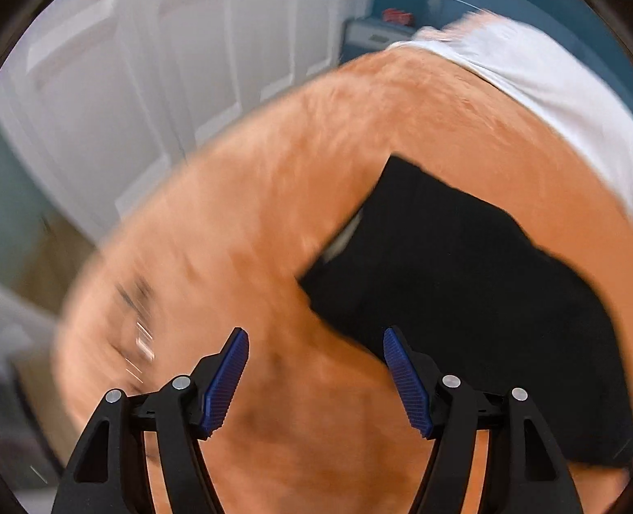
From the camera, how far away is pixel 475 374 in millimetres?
139

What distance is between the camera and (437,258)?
178 mm

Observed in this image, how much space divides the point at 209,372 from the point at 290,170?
0.659 ft

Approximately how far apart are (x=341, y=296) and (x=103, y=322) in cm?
20.0

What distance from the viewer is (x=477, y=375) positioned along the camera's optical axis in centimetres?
13.9

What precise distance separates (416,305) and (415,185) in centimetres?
11.2

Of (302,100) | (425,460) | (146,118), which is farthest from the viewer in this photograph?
(146,118)

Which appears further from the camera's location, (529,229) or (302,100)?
(302,100)

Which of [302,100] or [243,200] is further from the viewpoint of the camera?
[302,100]

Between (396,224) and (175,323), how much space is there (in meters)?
0.18

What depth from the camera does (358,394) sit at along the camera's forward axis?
5.68 inches

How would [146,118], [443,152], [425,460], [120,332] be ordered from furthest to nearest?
1. [146,118]
2. [443,152]
3. [120,332]
4. [425,460]

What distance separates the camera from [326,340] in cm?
16.1

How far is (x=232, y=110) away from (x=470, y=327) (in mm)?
1078

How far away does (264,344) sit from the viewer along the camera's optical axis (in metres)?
0.16

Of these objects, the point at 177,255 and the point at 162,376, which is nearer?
the point at 162,376

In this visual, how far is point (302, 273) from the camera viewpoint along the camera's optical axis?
7.20 inches

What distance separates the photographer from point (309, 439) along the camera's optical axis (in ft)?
0.42

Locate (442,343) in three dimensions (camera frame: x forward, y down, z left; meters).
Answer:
(0.150, 0.058, -0.086)

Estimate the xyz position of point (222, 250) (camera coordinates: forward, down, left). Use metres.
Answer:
(0.189, -0.006, 0.073)

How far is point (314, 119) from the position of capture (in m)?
0.29

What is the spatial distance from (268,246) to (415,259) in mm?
111

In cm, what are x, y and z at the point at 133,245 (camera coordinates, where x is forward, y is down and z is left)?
(19.1, -1.3, 17.1)
